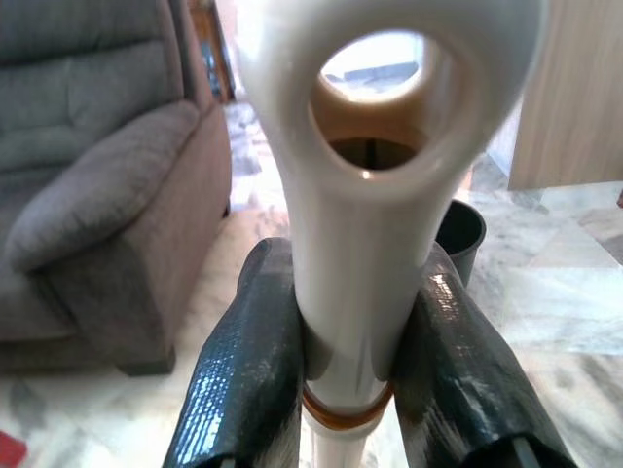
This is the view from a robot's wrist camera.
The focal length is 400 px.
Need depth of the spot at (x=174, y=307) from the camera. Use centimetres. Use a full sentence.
The picture puts the spot at (x=174, y=307) at a depth of 98 cm.

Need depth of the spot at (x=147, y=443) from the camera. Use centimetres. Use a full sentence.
The picture puts the spot at (x=147, y=443) at a depth of 90 cm.

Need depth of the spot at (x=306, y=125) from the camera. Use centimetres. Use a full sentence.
The picture puts the spot at (x=306, y=125) at a depth of 6 cm.

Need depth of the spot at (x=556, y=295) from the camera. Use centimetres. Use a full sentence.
The picture puts the spot at (x=556, y=295) at a depth of 109 cm.

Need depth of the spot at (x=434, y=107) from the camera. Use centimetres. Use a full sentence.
The picture puts the spot at (x=434, y=107) at a depth of 7 cm.

